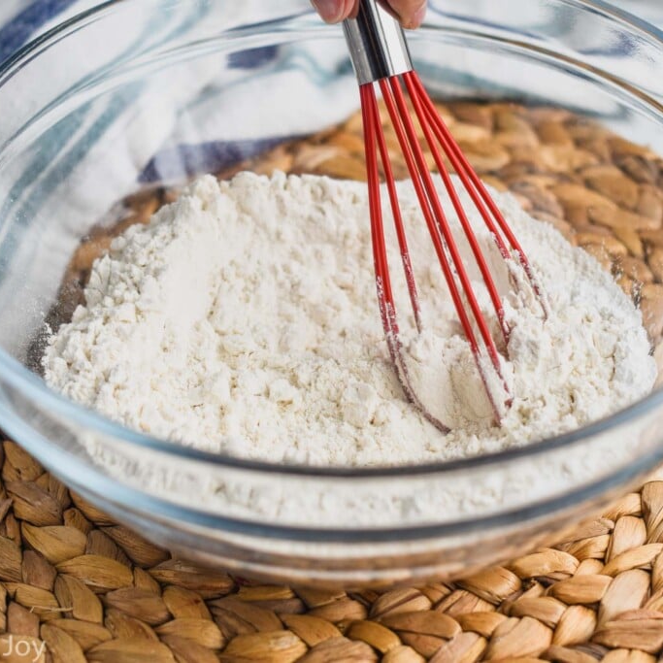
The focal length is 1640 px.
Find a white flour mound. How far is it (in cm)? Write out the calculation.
Location: (315, 342)
Opposite edges: (73, 317), (648, 352)
Apparent size = sqrt((648 - 73)**2 + (352 - 317)**2) = 576 px
Actual size ~ 17.5 cm
Depth = focal length * actual size / apparent size = 1640 * 17.5 / 576 = 49.8 cm
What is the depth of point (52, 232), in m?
0.54
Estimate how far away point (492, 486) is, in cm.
41.3
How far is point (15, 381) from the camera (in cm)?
42.2
